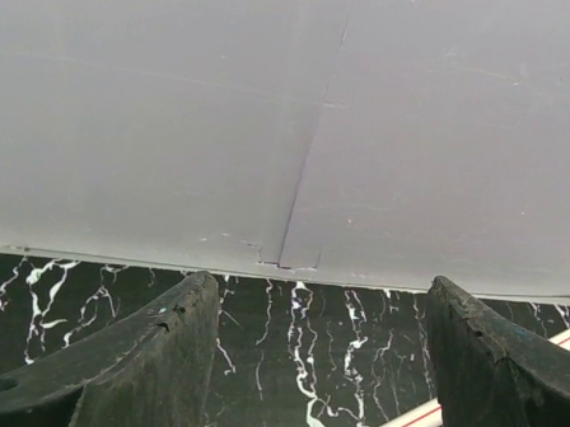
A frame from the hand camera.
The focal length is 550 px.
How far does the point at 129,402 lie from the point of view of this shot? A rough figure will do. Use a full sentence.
In camera coordinates, the point at 129,402 has a depth of 9 cm.

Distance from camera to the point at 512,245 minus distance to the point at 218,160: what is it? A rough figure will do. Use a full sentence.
Relative to the camera, the point at 512,245 is deeper than the point at 218,160 by 9 cm.

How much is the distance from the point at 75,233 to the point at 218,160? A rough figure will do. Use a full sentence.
The distance of the point at 75,233 from the point at 218,160 is about 19 cm.

